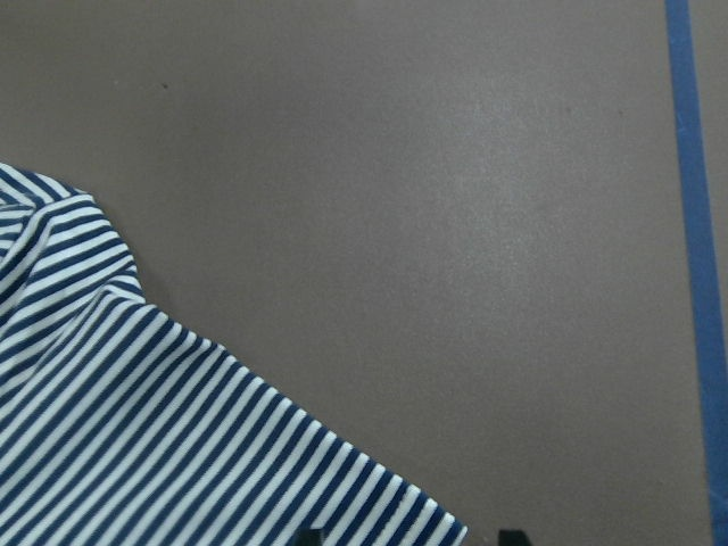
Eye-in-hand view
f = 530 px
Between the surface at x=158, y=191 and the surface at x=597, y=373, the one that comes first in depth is the surface at x=597, y=373.
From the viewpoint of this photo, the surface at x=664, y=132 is 21.0 centimetres away.
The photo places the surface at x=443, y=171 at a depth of 20.7 centimetres.
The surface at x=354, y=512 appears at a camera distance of 16.6 centimetres.
